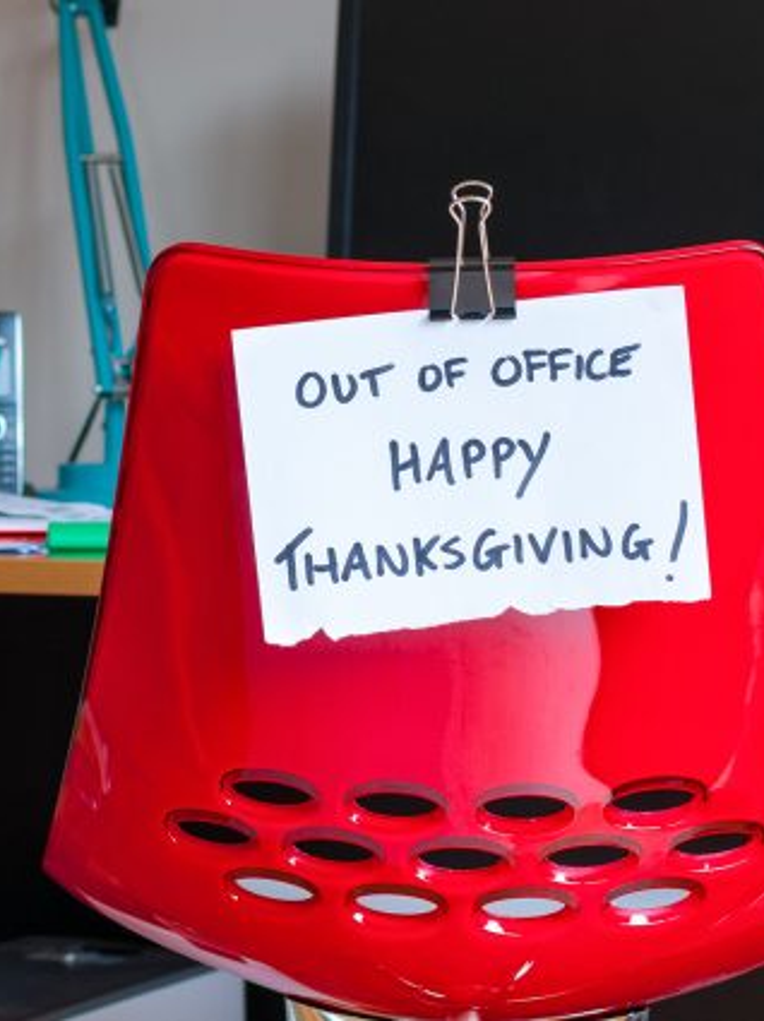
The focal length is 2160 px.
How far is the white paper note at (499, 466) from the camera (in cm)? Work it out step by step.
Endpoints: (247, 493), (701, 444)
Physical size ≈ 19.7 cm
Apparent size = sqrt((701 - 247)^2 + (493 - 444)^2) = 457 px
Depth = focal length * physical size / apparent size = 2160 * 19.7 / 457 = 93.1 cm
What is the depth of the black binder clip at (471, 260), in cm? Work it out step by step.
Endpoints: (472, 179), (471, 321)
Physical size ≈ 6.1 cm
Apparent size = sqrt((472 - 471)^2 + (321 - 179)^2) = 142 px
Depth = focal length * physical size / apparent size = 2160 * 6.1 / 142 = 92.8 cm
